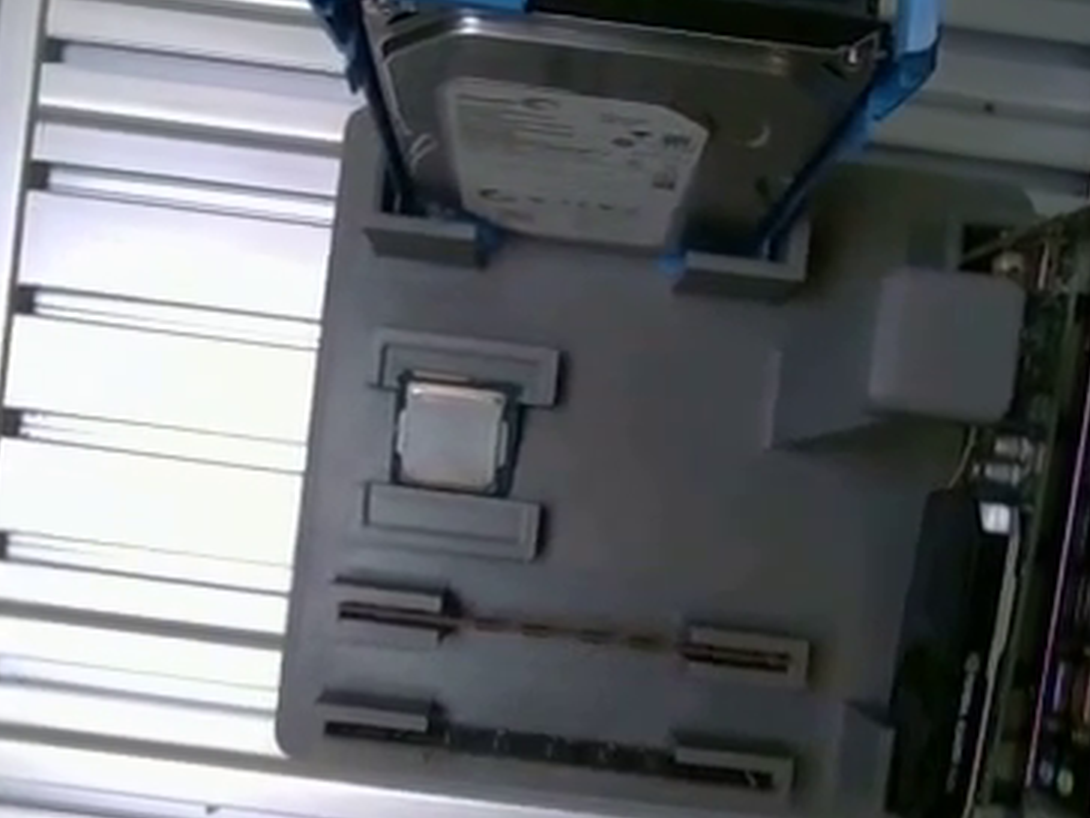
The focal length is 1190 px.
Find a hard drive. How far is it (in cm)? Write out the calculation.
Pixel: (612, 94)
Opposite edges: (341, 44), (870, 126)
Apparent size = sqrt((870 - 341)**2 + (126 - 44)**2) = 535 px
Physical size ~ 11.0 cm
Depth = focal length * physical size / apparent size = 1190 * 11.0 / 535 = 24.5 cm
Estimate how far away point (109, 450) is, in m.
0.38
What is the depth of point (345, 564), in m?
0.37
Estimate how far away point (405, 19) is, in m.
0.23
